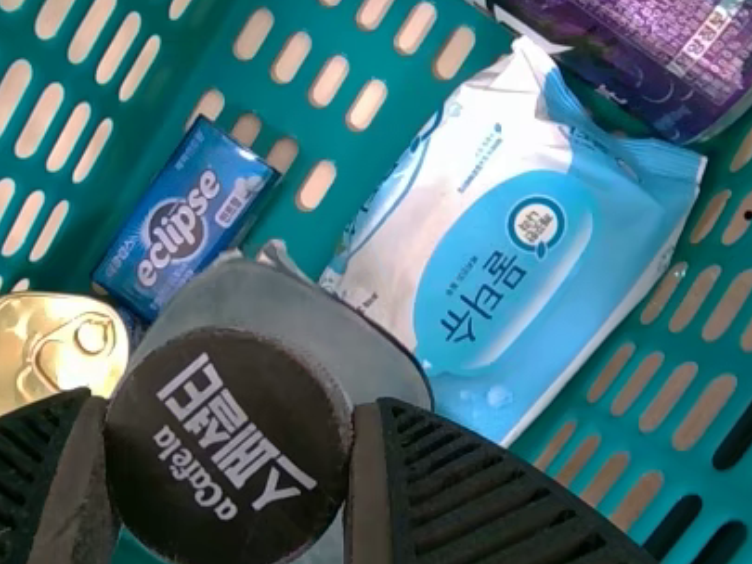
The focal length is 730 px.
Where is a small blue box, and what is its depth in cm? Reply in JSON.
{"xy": [186, 219], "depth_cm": 27.3}
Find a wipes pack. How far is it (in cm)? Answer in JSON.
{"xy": [524, 242], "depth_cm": 25.1}
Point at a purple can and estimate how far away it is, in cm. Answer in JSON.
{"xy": [617, 0], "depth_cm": 22.9}
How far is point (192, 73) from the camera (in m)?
0.288
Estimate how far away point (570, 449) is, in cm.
25.1
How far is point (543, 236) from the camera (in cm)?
24.9
